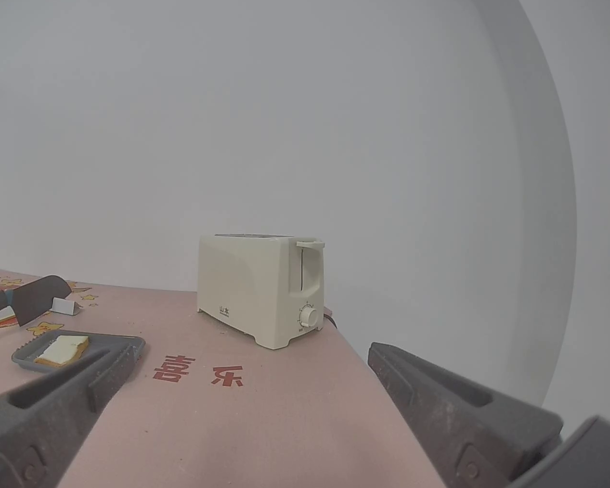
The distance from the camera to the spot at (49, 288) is 32.1 cm.
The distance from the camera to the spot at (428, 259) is 77.5 cm.
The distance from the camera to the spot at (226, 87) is 62.0 cm.
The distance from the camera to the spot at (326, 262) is 70.3 cm.
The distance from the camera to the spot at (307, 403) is 24.1 cm.
